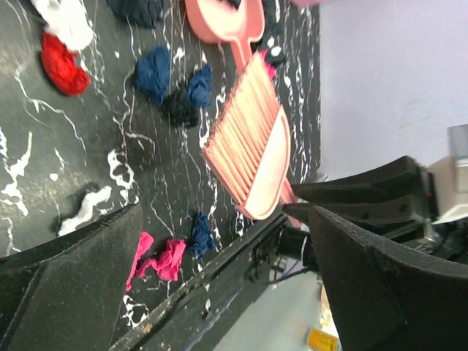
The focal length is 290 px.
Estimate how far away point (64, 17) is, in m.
0.210
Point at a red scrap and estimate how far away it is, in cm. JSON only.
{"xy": [62, 66], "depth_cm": 21.6}
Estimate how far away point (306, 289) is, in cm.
80.0
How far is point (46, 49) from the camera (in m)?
0.212
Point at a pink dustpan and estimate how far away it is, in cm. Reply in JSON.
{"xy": [223, 18], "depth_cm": 37.8}
